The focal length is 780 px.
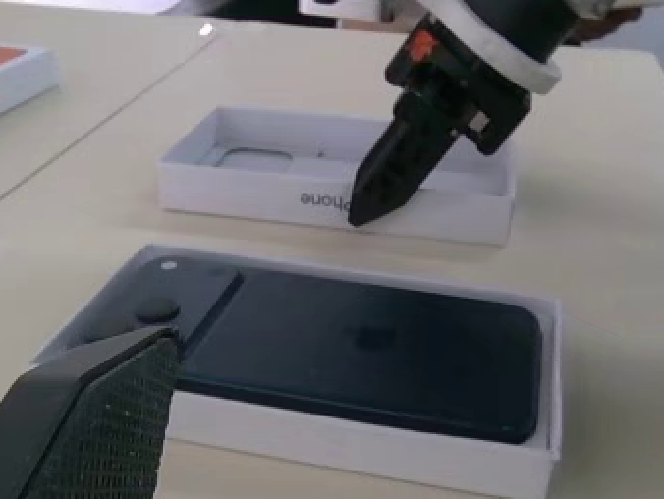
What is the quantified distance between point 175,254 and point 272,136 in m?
0.165

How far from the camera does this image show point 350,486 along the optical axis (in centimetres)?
24.1

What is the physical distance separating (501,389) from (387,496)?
0.051m

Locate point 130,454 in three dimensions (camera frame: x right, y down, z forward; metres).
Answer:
(-0.022, 0.023, 0.086)

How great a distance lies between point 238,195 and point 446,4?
14.6 centimetres

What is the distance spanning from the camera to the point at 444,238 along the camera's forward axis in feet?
1.240

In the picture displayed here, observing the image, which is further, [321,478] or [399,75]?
[399,75]

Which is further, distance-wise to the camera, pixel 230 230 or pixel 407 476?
pixel 230 230

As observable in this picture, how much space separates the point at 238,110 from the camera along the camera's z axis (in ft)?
1.558

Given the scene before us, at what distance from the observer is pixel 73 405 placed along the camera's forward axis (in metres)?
0.073

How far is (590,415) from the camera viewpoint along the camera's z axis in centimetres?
26.5

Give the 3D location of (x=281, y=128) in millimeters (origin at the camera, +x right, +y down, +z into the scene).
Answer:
(-29, -73, 475)

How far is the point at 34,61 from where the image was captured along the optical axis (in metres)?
0.566

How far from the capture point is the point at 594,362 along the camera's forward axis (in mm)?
291

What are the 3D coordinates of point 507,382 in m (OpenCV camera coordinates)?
(0.059, 0.045, 0.255)

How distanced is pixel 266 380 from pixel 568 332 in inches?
5.05

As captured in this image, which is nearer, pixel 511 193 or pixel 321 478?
pixel 321 478

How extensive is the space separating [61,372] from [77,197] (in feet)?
1.188

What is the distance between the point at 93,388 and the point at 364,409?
0.581 feet

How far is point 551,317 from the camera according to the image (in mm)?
296

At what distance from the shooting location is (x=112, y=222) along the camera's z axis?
39.8cm
